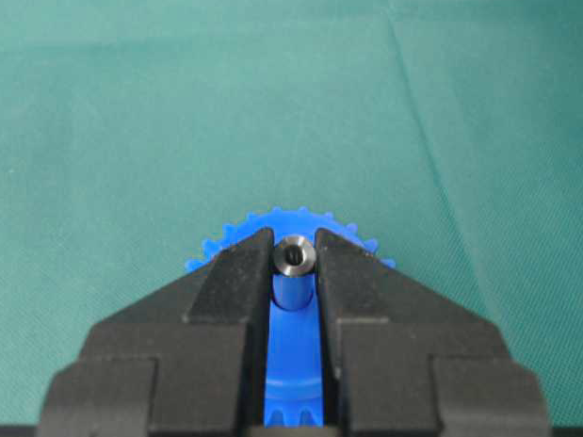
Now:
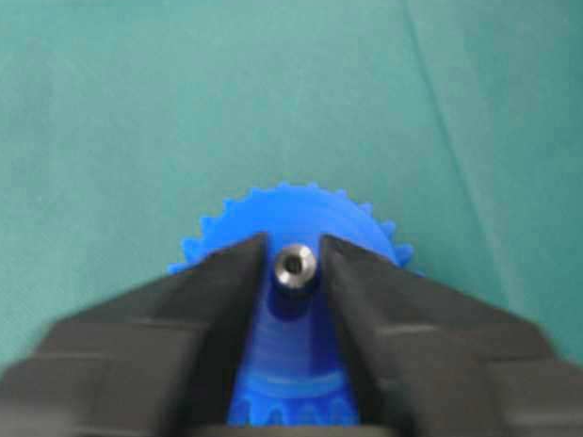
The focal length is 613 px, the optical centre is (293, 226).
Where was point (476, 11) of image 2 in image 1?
[463, 56]
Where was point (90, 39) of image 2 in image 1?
[107, 82]
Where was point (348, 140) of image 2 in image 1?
[345, 176]
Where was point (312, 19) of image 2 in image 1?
[311, 63]
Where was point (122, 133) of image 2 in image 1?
[137, 169]
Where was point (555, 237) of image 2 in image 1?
[535, 266]
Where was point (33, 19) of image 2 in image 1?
[55, 63]
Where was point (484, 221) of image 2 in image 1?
[469, 251]
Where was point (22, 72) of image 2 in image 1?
[44, 112]
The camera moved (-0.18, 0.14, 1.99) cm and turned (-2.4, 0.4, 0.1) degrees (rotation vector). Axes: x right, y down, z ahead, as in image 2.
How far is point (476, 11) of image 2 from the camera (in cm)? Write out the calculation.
Match in image 1: (463, 56)
Lens distortion: small
With the camera's turn undone = (463, 56) rotated by (2.4, -0.4, -0.1) degrees = (460, 28)
Parallax in y = 28 - 11 = 17 px
Pixels from centre = 28 - 226 = -198 px
Depth = (focal length · move down - pixels from centre · move ahead) / parallax = (613 · 0.14 - (-198) · 1.99) / 17 = (85.82 - (-394.02)) / 17 = 479.84 / 17 = 28.2 cm
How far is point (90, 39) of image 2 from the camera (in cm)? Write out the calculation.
Match in image 1: (107, 82)
Lens distortion: small
With the camera's turn undone = (107, 82) rotated by (2.4, -0.4, -0.1) degrees = (100, 55)
Parallax in y = 55 - 39 = 16 px
Pixels from centre = 55 - 226 = -171 px
Depth = (focal length · move down - pixels from centre · move ahead) / parallax = (613 · 0.14 - (-171) · 1.99) / 16 = (85.82 - (-340.29)) / 16 = 426.11 / 16 = 26.6 cm
